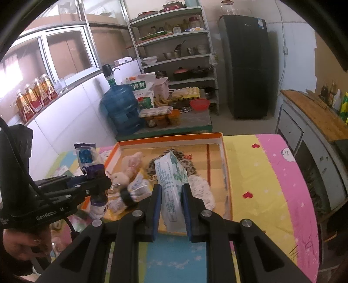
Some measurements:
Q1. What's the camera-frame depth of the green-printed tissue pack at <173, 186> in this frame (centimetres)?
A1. 11.4cm

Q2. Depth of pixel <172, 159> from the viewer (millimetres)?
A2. 134mm

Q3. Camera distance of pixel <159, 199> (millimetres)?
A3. 102mm

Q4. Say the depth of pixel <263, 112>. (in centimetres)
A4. 158.2cm

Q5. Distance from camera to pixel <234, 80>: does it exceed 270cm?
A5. no

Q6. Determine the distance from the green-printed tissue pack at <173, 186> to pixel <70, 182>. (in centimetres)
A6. 15.0cm

